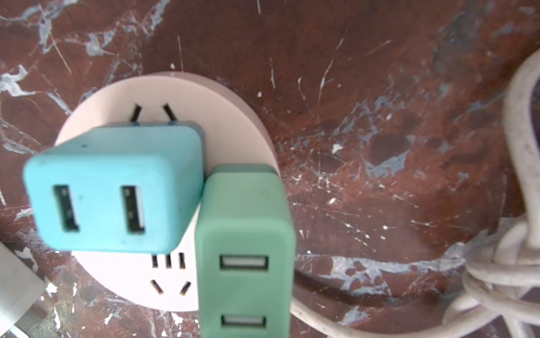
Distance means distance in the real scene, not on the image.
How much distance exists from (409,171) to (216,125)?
0.10 m

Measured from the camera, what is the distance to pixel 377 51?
134 mm

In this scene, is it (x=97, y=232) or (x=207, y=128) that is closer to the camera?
(x=97, y=232)

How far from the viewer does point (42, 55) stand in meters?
0.12

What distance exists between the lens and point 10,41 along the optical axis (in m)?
0.12

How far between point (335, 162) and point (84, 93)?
0.401ft

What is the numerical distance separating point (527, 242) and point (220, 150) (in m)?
0.12

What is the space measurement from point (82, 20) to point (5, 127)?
0.220 feet

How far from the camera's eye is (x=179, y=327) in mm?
171

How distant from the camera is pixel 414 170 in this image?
0.15m

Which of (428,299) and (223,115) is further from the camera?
(428,299)

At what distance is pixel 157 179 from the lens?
0.07m

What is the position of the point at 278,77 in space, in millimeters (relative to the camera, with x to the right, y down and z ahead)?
(2, -37, 134)

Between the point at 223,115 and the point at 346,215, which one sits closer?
the point at 223,115

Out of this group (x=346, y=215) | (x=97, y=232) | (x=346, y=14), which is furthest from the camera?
(x=346, y=215)

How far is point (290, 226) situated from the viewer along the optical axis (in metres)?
0.07

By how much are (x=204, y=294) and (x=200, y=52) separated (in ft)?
0.31

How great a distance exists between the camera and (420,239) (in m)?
0.16

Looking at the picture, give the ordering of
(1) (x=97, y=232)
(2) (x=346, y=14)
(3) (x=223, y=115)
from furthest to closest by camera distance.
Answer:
1. (2) (x=346, y=14)
2. (3) (x=223, y=115)
3. (1) (x=97, y=232)

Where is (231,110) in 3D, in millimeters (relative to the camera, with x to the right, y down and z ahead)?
(-15, -19, 106)

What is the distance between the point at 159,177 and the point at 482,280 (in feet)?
0.46

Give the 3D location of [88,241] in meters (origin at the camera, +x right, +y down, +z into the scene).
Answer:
(-0.048, 0.018, 0.069)

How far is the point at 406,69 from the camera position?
0.14m
